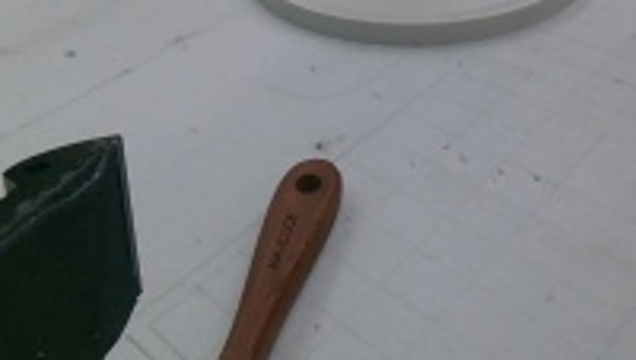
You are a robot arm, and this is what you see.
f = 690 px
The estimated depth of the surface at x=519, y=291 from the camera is 22.4 cm.
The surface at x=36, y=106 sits 32.8 cm from the camera.
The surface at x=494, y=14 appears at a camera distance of 33.6 cm.
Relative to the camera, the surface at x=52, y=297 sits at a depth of 7.8 cm.
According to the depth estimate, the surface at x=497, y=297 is 22.3 cm from the camera.
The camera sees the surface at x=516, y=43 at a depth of 33.4 cm.
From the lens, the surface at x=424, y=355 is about 21.1 cm away.
